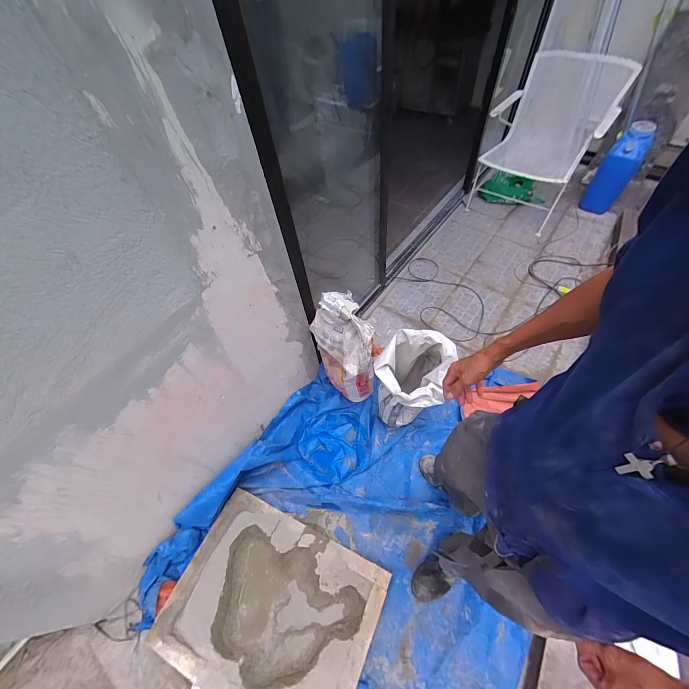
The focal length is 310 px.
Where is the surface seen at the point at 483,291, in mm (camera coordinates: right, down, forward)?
(794, -305, 1781)

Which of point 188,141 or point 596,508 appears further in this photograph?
point 188,141

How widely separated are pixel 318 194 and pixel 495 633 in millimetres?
2589

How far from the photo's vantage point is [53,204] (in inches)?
19.12

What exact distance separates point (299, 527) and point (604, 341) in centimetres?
118.1

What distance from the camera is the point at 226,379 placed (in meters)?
1.009

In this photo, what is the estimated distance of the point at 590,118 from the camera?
2.038m

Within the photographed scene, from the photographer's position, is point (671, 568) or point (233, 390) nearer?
point (671, 568)

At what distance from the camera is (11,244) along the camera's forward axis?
18.40 inches

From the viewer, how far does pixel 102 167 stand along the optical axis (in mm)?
511

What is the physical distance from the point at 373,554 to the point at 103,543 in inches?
33.33

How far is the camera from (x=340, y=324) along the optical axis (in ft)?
3.723

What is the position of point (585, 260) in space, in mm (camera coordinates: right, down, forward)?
(1420, -498, 1838)

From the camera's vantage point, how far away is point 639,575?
228 mm

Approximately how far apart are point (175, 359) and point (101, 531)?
1.798ft

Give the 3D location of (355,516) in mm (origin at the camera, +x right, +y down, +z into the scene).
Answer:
(43, 654, 1192)

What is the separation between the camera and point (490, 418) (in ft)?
2.140

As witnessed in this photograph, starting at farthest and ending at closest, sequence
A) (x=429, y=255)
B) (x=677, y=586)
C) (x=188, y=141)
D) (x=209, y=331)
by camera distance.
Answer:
(x=429, y=255) > (x=209, y=331) > (x=188, y=141) > (x=677, y=586)

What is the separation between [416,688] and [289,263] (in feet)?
4.409

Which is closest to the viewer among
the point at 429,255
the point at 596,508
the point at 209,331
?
the point at 596,508

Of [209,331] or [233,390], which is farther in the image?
[233,390]

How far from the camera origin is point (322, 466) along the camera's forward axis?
1311 mm

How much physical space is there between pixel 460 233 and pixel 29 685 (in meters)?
2.747
